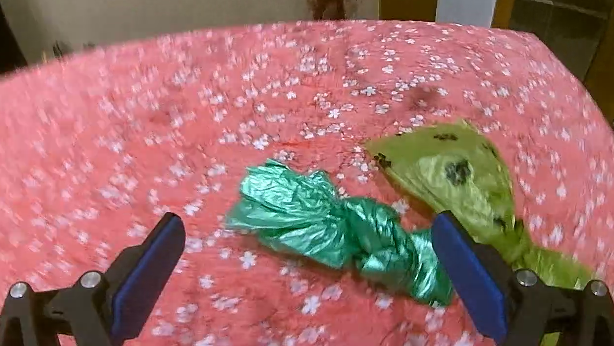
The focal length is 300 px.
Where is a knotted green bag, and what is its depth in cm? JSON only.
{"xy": [341, 237], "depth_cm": 14.9}
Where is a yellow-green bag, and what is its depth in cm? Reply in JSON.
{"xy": [459, 176], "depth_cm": 16.1}
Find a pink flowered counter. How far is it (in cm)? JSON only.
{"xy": [91, 156], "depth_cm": 23.3}
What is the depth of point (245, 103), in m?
0.264
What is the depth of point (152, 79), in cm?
31.0
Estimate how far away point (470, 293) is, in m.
0.074
